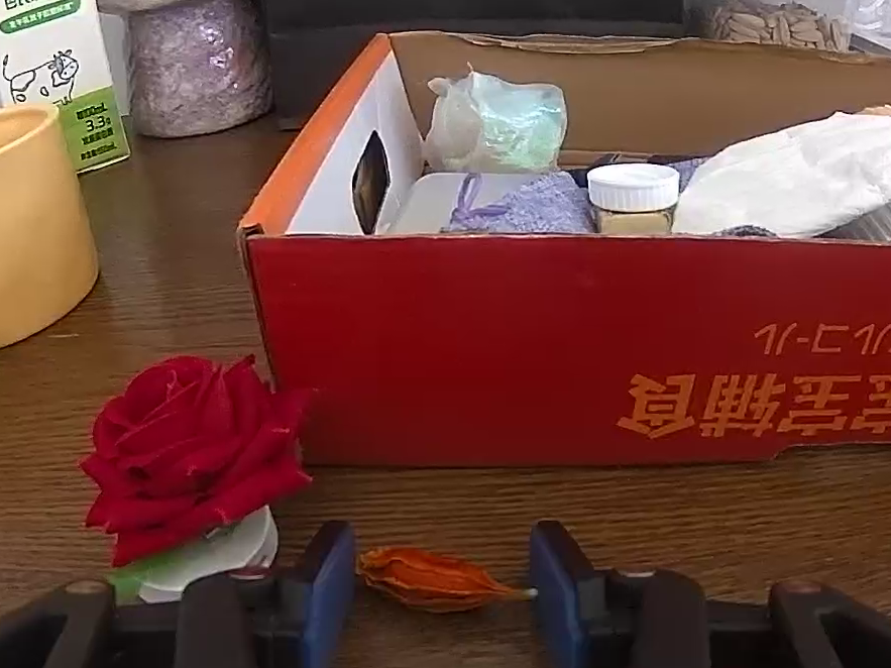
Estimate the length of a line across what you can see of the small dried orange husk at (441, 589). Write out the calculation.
Real size: about 1.4 cm
Edges: (436, 614), (450, 555)
Apparent size = sqrt((450 - 436)^2 + (614 - 555)^2) = 61 px
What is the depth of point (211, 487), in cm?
15.4
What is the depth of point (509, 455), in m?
0.195
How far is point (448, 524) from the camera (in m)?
0.186
